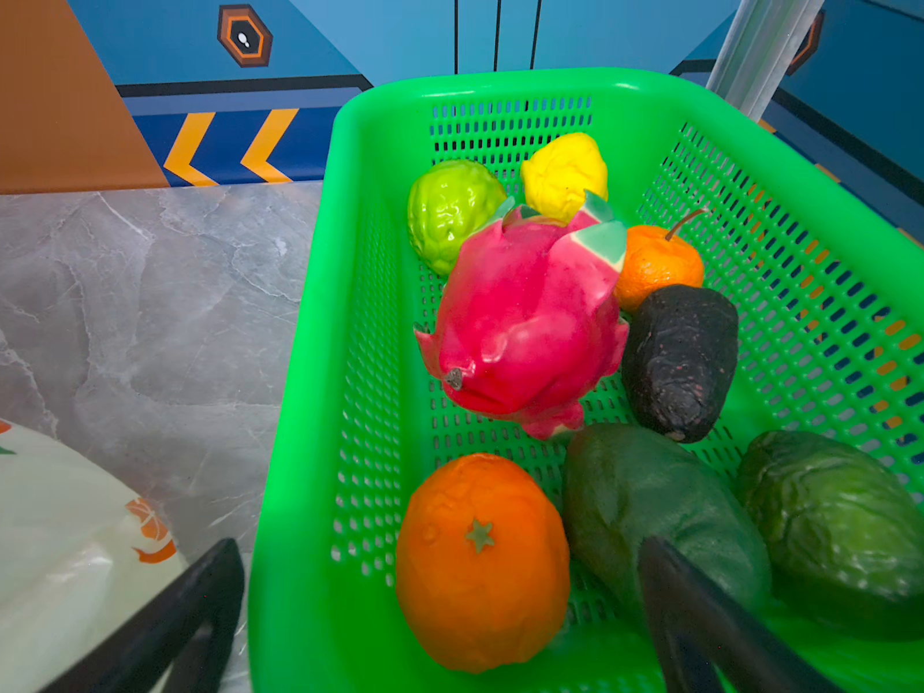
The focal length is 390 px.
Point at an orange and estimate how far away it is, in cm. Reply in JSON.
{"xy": [482, 550], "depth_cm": 13.8}
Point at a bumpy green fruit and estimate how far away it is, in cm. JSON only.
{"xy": [459, 193], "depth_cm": 24.4}
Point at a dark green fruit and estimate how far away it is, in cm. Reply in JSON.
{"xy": [856, 550], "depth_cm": 13.5}
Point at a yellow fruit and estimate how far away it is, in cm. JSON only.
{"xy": [567, 169], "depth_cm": 28.4}
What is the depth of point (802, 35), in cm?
32.4
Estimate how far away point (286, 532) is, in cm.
10.5
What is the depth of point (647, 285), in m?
0.245
